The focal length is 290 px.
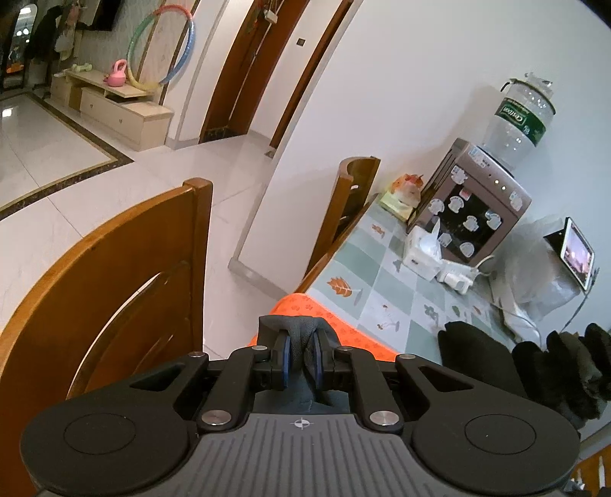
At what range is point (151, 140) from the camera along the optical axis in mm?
2130

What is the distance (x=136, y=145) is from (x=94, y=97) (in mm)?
1002

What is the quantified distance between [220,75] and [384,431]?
303.2 centimetres

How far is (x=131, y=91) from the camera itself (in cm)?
190.2

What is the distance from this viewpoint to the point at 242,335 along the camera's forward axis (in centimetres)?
125.7

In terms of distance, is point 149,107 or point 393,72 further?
point 149,107

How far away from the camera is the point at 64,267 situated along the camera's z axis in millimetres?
180

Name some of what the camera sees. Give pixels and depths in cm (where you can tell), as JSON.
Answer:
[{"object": "grey-blue soft fabric garment", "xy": [304, 333]}, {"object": "checked tabletop", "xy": [382, 275], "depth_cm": 60.0}, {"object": "clear bottle", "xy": [513, 129]}]

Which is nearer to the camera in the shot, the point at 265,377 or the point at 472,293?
the point at 265,377

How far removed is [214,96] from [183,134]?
0.556m

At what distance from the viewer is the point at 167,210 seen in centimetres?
29.7

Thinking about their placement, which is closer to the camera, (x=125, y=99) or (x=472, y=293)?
(x=472, y=293)

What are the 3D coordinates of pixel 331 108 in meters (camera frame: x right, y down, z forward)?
(0.116, -0.610, 0.991)

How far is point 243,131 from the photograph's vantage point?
3.269m

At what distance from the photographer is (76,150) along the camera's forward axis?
1.724m

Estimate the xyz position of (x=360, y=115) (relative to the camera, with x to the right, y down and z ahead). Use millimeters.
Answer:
(222, -566, 960)

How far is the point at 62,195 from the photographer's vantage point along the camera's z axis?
1.353m

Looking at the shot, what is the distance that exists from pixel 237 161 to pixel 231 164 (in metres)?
0.109
